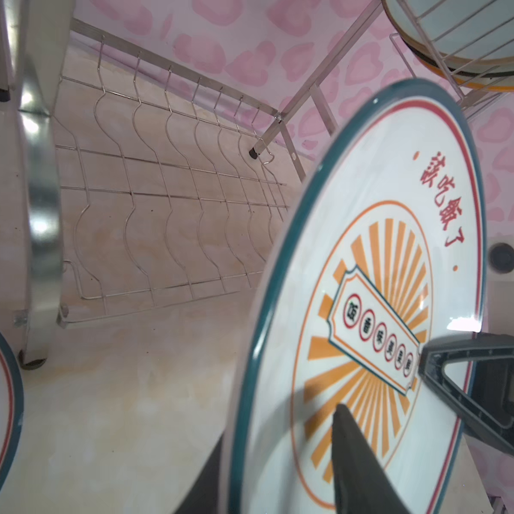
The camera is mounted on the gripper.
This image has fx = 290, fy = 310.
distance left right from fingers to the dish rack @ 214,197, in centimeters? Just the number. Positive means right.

-9.9

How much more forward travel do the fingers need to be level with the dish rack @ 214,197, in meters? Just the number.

0.323

